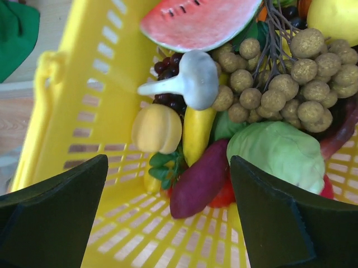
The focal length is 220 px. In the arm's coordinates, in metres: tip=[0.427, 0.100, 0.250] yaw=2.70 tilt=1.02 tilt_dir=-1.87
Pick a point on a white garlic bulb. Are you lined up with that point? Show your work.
White garlic bulb: at (193, 78)
Going straight down, the gripper lands at: (195, 161)
Gap right in the picture ≈ 0.008 m
Gap up in the picture ≈ 0.083 m
Picture right, in the arm's axes = (cos(yaw), sin(yaw)) = (cos(2.70), sin(2.70)) = (-0.904, 0.427)
Picture up, in the arm's axes = (-sin(yaw), cos(yaw)) = (-0.427, -0.904)
Move = gap right × picture right + gap up × picture up = 0.008 × (-0.904, 0.427) + 0.083 × (-0.427, -0.904) = (-0.043, -0.072) m
Goal = tip + move = (0.427, 0.100) + (-0.043, -0.072) = (0.384, 0.028) m
Length of the move = √((-0.043)² + (-0.072)²) = 0.084 m
Lined up (within 0.02 m)? 0.084 ≥ 0.02, so no
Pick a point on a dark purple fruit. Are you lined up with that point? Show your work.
Dark purple fruit: at (198, 187)
Going straight down, the gripper lands at: (195, 161)
Gap right in the picture ≈ 0.005 m
Gap up in the picture ≈ -0.030 m
Picture right, in the arm's axes = (cos(yaw), sin(yaw)) = (cos(2.70), sin(2.70)) = (-0.904, 0.427)
Picture up, in the arm's axes = (-sin(yaw), cos(yaw)) = (-0.427, -0.904)
Move = gap right × picture right + gap up × picture up = 0.005 × (-0.904, 0.427) + (-0.030) × (-0.427, -0.904) = (0.008, 0.029) m
Goal = tip + move = (0.427, 0.100) + (0.008, 0.029) = (0.435, 0.129) m
Length of the move = √(0.008² + 0.029²) = 0.030 m
Lined up (within 0.02 m)? 0.030 ≥ 0.02, so no
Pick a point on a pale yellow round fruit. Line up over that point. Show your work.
Pale yellow round fruit: at (157, 128)
Going straight down, the gripper lands at: (195, 161)
Gap right in the picture ≈ -0.038 m
Gap up in the picture ≈ 0.038 m
Picture right, in the arm's axes = (cos(yaw), sin(yaw)) = (cos(2.70), sin(2.70)) = (-0.904, 0.427)
Picture up, in the arm's axes = (-sin(yaw), cos(yaw)) = (-0.427, -0.904)
Move = gap right × picture right + gap up × picture up = -0.038 × (-0.904, 0.427) + 0.038 × (-0.427, -0.904) = (0.018, -0.051) m
Goal = tip + move = (0.427, 0.100) + (0.018, -0.051) = (0.445, 0.049) m
Length of the move = √(0.018² + (-0.051)²) = 0.054 m
Already lined up (within 0.02 m)? 0.054 ≥ 0.02, so no
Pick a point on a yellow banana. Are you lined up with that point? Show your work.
Yellow banana: at (196, 134)
Going straight down, the gripper lands at: (195, 161)
Gap right in the picture ≈ 0.003 m
Gap up in the picture ≈ 0.033 m
Picture right, in the arm's axes = (cos(yaw), sin(yaw)) = (cos(2.70), sin(2.70)) = (-0.904, 0.427)
Picture up, in the arm's axes = (-sin(yaw), cos(yaw)) = (-0.427, -0.904)
Move = gap right × picture right + gap up × picture up = 0.003 × (-0.904, 0.427) + 0.033 × (-0.427, -0.904) = (-0.017, -0.029) m
Goal = tip + move = (0.427, 0.100) + (-0.017, -0.029) = (0.410, 0.071) m
Length of the move = √((-0.017)² + (-0.029)²) = 0.034 m
Lined up (within 0.02 m)? 0.034 ≥ 0.02, so no
